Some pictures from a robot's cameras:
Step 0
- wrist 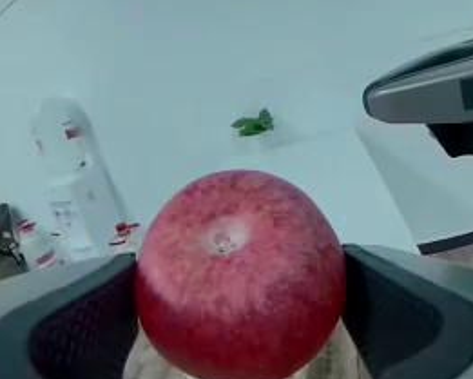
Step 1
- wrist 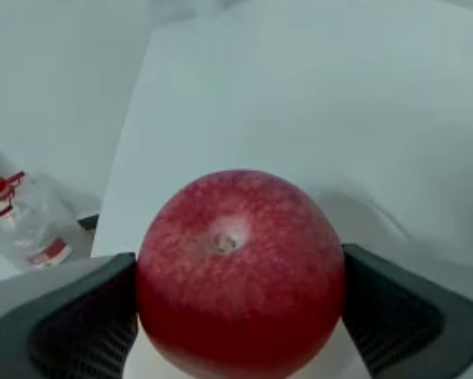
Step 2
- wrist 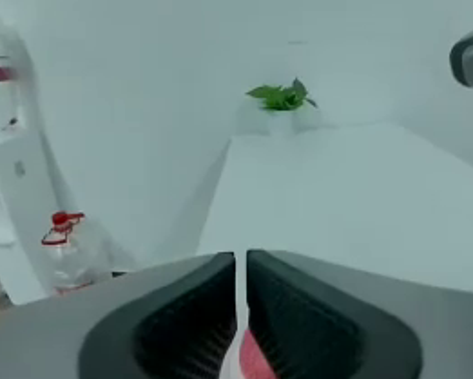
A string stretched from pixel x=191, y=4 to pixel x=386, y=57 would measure 72 cm.
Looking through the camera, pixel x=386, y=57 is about 82 cm away.
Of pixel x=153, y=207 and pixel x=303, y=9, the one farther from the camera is pixel x=153, y=207.
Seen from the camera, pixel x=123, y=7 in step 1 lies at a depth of 65 cm.
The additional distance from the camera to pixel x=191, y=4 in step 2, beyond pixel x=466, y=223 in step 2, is 39 cm.
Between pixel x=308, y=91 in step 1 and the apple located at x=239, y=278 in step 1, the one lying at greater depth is pixel x=308, y=91 in step 1.
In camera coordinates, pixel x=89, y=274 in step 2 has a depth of 108 cm.
